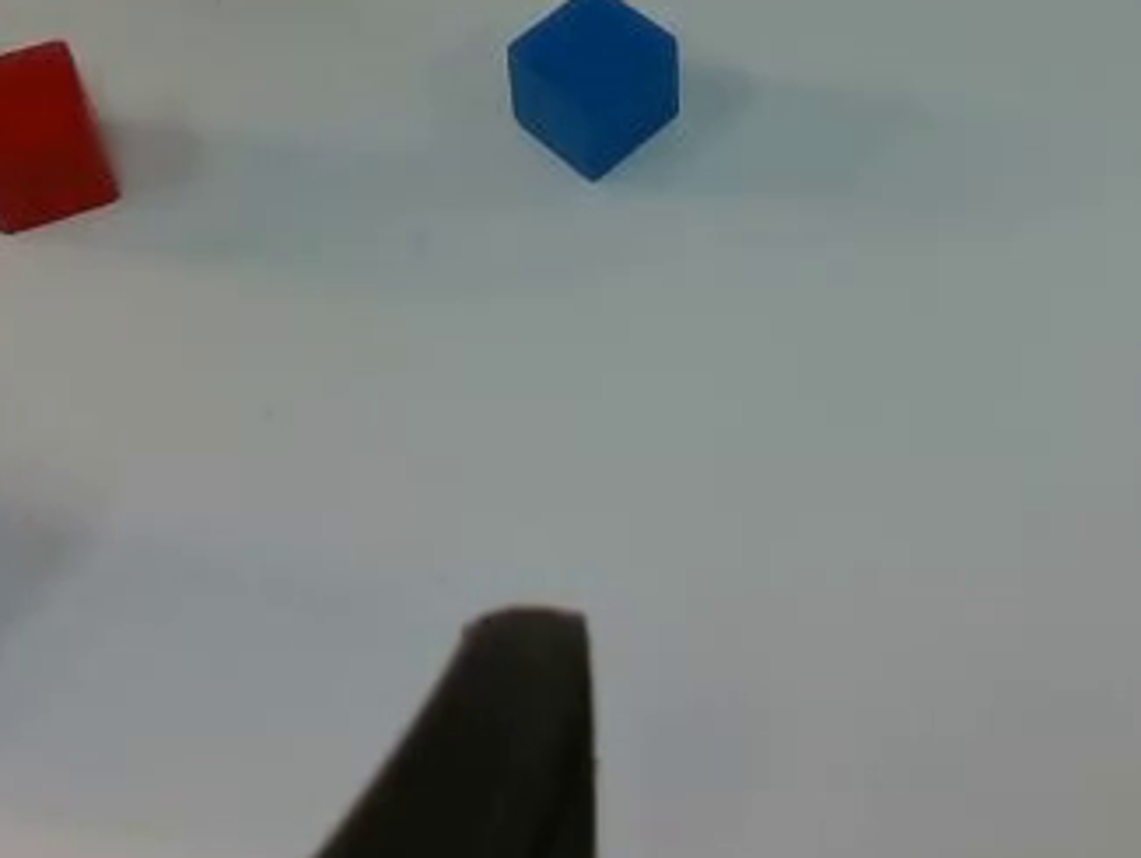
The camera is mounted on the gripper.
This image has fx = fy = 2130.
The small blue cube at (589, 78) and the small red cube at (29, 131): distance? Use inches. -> 5.0 in
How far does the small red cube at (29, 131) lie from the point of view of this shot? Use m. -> 0.482 m
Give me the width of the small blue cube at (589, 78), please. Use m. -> 0.041 m
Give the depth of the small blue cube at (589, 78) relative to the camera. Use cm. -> 48.7 cm
